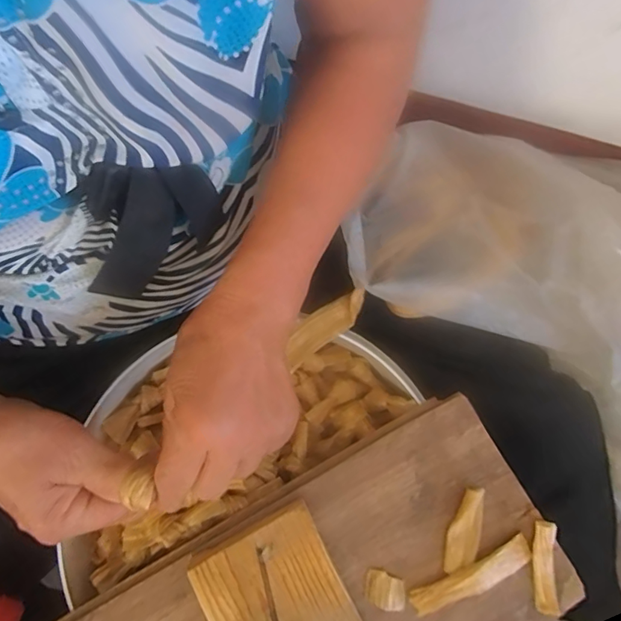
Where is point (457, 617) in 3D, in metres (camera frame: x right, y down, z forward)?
(0.100, 0.210, 0.331)

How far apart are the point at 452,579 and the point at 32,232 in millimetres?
346

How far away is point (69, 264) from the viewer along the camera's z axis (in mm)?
277

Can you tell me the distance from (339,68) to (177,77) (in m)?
0.114

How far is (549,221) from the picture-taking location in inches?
14.98

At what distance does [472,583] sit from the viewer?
324 millimetres

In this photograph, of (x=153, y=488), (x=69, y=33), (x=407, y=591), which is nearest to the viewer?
(x=69, y=33)

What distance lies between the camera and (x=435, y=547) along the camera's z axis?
0.336 meters

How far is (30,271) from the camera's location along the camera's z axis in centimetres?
27.4

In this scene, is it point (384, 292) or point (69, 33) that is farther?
point (384, 292)

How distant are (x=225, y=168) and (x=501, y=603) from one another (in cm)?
34.7

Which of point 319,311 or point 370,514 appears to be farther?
point 319,311

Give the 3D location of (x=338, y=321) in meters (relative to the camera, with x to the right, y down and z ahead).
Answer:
(0.022, 0.008, 0.382)

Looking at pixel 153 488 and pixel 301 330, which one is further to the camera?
pixel 301 330

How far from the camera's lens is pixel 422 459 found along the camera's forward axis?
0.348m

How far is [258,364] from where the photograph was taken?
270mm

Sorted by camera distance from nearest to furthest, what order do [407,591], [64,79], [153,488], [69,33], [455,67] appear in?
[69,33], [64,79], [153,488], [407,591], [455,67]

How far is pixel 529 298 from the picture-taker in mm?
362

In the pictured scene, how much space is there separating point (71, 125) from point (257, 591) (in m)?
0.297

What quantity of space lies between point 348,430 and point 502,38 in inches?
14.76

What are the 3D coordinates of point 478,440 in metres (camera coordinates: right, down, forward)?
(0.122, 0.095, 0.349)

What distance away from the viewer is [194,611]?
1.061 feet

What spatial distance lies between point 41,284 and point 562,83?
19.56 inches
